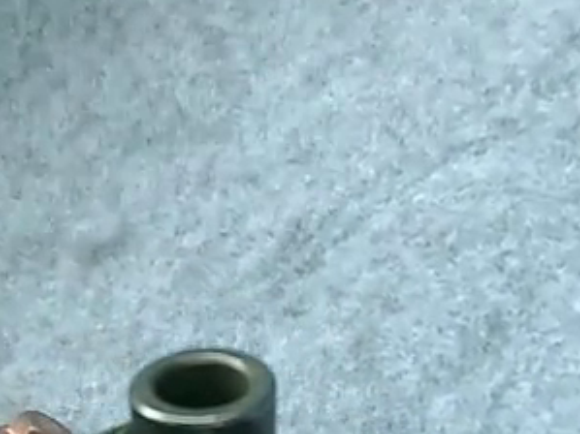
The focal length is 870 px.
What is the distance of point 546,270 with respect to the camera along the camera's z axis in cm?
19.3

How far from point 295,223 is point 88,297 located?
5.9cm

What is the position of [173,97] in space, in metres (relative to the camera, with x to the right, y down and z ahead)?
(-0.032, -0.033, 0.242)

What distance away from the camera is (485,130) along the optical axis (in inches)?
8.28

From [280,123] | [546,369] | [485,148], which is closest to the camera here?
[546,369]

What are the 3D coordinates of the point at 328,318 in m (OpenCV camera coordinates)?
(0.009, 0.024, 0.204)

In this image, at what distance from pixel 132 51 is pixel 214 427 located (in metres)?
0.172

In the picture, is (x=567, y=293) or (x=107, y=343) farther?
(x=107, y=343)

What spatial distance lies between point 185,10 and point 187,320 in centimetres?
9.2

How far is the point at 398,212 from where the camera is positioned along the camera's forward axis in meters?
0.209

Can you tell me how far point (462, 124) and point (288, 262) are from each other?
0.053 m

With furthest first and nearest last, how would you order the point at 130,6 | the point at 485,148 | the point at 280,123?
the point at 130,6, the point at 280,123, the point at 485,148

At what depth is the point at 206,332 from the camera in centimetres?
21.2

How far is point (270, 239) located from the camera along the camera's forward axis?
8.52 inches

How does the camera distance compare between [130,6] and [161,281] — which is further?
[130,6]

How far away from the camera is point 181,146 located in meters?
0.235

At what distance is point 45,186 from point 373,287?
100 mm

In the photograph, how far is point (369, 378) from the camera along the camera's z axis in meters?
0.195

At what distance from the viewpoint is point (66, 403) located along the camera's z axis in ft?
0.709

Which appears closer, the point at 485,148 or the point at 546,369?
the point at 546,369

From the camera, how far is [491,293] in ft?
0.638

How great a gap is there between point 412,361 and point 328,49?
0.284ft

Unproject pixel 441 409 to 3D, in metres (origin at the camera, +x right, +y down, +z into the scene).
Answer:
(0.033, 0.042, 0.188)
